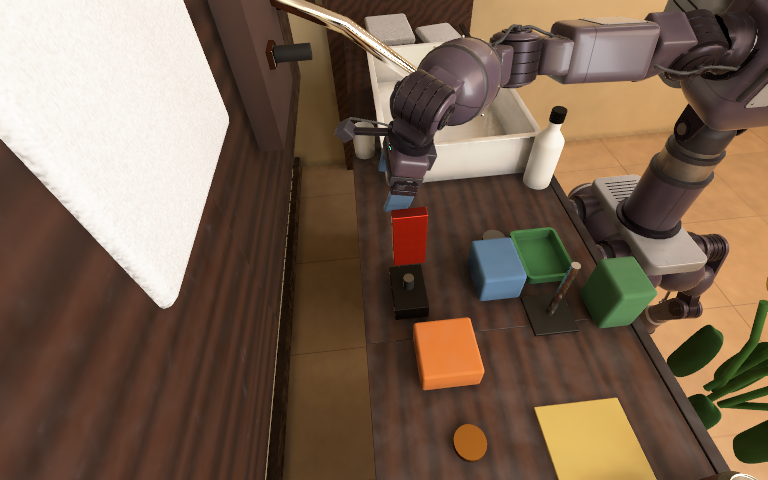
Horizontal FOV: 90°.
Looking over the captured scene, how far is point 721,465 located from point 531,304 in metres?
0.371

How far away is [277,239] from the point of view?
1.037 metres

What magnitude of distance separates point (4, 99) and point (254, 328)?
0.579 metres

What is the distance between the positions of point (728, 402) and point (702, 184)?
0.637m

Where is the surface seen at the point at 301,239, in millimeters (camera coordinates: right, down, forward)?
(-452, -3, 2104)

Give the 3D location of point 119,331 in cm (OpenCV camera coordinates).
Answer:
(-25.8, 8.9, 37.4)

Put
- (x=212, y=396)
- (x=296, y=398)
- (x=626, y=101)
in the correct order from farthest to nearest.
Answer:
1. (x=626, y=101)
2. (x=296, y=398)
3. (x=212, y=396)

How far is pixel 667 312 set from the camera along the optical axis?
145.3 cm

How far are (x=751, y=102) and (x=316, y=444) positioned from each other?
160.8 centimetres

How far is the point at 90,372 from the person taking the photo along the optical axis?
1.089ft

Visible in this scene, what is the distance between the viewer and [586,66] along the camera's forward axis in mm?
751

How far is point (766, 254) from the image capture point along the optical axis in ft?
6.254

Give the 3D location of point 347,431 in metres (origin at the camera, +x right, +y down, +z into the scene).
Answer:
(-0.139, 0.729, 1.462)

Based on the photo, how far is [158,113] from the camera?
460mm

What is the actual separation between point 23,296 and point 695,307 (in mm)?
1786

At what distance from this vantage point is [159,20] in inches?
19.11

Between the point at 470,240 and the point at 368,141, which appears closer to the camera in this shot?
the point at 470,240

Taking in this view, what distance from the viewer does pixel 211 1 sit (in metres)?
0.685

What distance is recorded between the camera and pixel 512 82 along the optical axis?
0.744 meters

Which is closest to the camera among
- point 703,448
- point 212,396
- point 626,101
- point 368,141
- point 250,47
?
point 212,396

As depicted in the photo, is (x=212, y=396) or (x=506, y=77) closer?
(x=212, y=396)

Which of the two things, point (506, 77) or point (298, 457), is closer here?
point (506, 77)

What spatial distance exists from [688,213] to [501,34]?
201.2 centimetres
